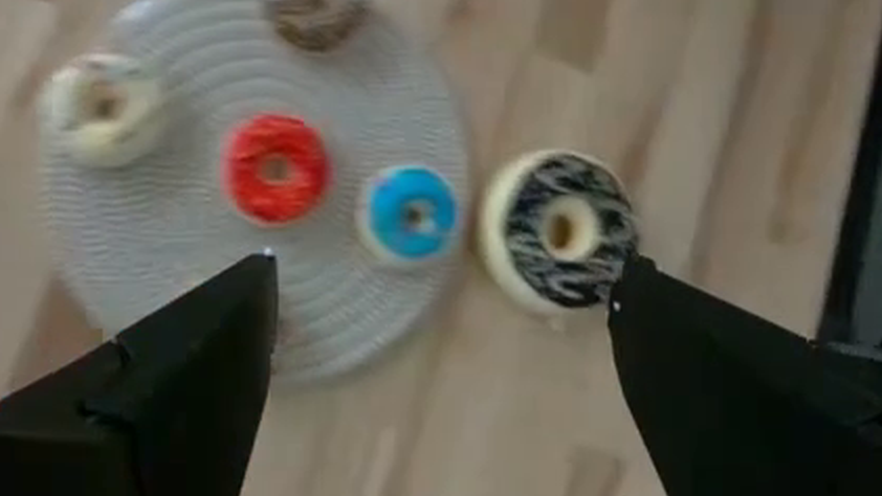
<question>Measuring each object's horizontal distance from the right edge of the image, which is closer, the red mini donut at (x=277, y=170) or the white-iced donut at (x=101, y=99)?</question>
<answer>The red mini donut</answer>
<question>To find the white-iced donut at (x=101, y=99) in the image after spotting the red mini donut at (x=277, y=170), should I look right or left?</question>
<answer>Left</answer>
